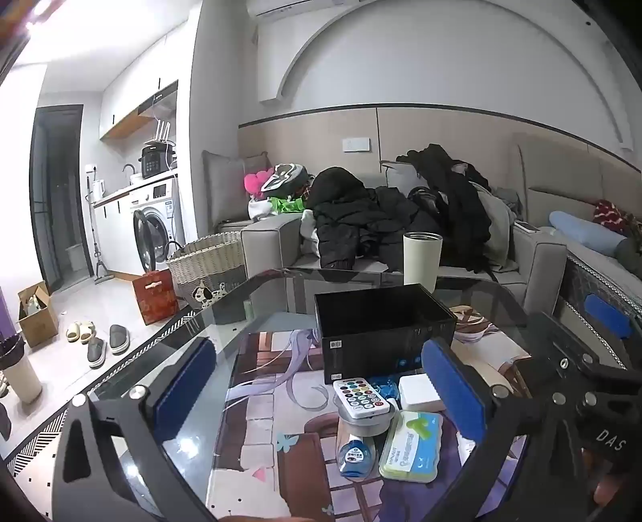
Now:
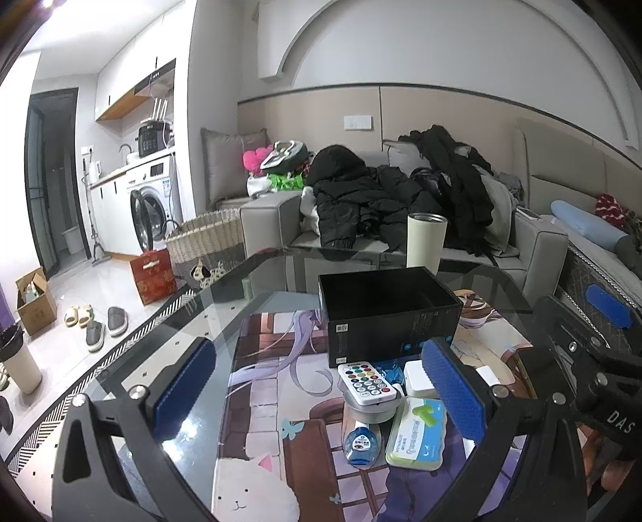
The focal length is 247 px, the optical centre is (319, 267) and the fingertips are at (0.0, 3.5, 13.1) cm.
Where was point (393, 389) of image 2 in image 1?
[386, 403]
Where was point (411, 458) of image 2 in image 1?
[405, 470]
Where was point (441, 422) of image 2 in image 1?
[436, 435]
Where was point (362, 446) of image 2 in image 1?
[355, 459]
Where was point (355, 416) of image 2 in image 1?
[349, 429]
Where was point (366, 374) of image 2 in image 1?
[360, 389]
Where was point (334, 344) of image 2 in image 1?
[329, 360]
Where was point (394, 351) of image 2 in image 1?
[389, 367]
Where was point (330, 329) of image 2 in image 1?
[324, 345]
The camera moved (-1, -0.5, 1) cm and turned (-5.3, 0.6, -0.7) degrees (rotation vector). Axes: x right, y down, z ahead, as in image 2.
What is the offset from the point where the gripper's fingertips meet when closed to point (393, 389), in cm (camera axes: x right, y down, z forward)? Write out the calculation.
Same point in image 1: (386, 403)
Lens distortion: significant, but it mostly cancels in the depth
Corrected for the turn = (386, 403) rotated by (5.3, -0.6, 0.7) degrees = (379, 375)
Parallax in x = 379 - 393 = -14 px
Pixels from centre = 379 - 319 = 60 px
Depth = (focal length * move right - pixels from centre * move ahead) / parallax = (247 * (-1) - 60 * 1) / (-14) = (-247 - 60) / (-14) = -307 / (-14) = 21.9 cm
Right of the camera: about 7.4 cm
Down from the camera: about 12.3 cm
From the fingertips = (right, down, depth) - fingertips = (7.4, 12.3, 21.9) - (0.0, 3.5, 13.1) = (7.4, 8.8, 8.8) cm
Between the fingers? no
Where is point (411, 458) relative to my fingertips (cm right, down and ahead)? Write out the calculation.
Same point in image 1: (405, 470)
Lens distortion: too large to triangulate
Estimated depth: about 15.5 cm
Right of the camera: about 8.0 cm
Down from the camera: about 16.6 cm
From the fingertips = (right, down, depth) - fingertips = (8.0, 16.6, 15.5) - (0.0, 3.5, 13.1) = (8.0, 13.1, 2.4) cm
Between the fingers? no
